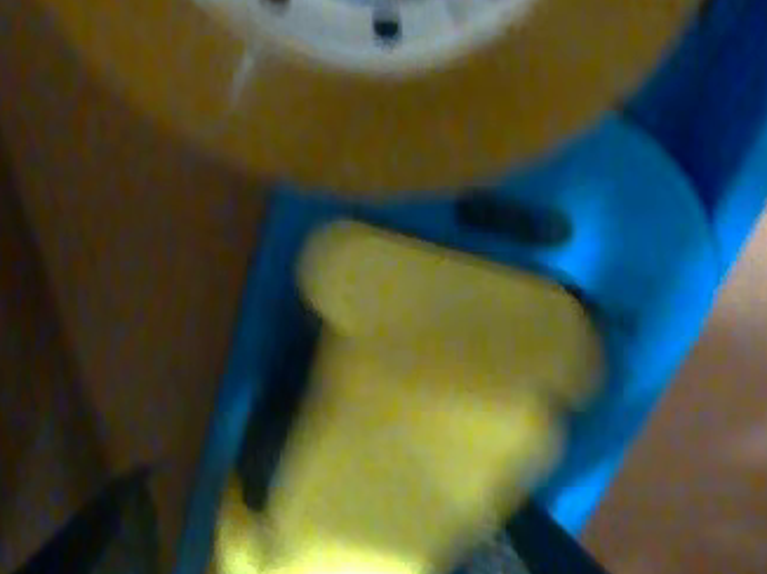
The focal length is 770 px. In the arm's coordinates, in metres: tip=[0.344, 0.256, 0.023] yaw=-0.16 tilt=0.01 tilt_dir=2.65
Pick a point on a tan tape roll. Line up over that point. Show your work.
Tan tape roll: pixel (394, 92)
Where the gripper would land: (313, 510)
Offset right in the picture ≈ 0.006 m
Offset up in the picture ≈ 0.055 m
Picture right, in the arm's axes = (cos(yaw), sin(yaw)) = (cos(-0.16), sin(-0.16)) = (0.987, -0.159)
Picture up, in the arm's axes = (-sin(yaw), cos(yaw)) = (0.159, 0.987)
Move = offset right × picture right + offset up × picture up = 0.006 × (0.987, -0.159) + 0.055 × (0.159, 0.987) = (0.015, 0.053) m
New position = tip + move = (0.344, 0.256) + (0.015, 0.053) = (0.359, 0.309) m
Length of the move = √(0.015² + 0.053²) = 0.055 m
Lined up to begin with (within 0.02 m)? 0.055 ≥ 0.02, so no
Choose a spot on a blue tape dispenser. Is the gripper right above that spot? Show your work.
Blue tape dispenser: pixel (699, 210)
Where the gripper would land: (313, 510)
Offset right in the picture ≈ 0.040 m
Offset up in the picture ≈ 0.041 m
Picture right, in the arm's axes = (cos(yaw), sin(yaw)) = (cos(-0.16), sin(-0.16)) = (0.987, -0.159)
Picture up, in the arm's axes = (-sin(yaw), cos(yaw)) = (0.159, 0.987)
Move = offset right × picture right + offset up × picture up = 0.040 × (0.987, -0.159) + 0.041 × (0.159, 0.987) = (0.046, 0.034) m
New position = tip + move = (0.344, 0.256) + (0.046, 0.034) = (0.390, 0.290) m
Length of the move = √(0.046² + 0.034²) = 0.057 m
Lined up (within 0.02 m)? 0.057 ≥ 0.02, so no
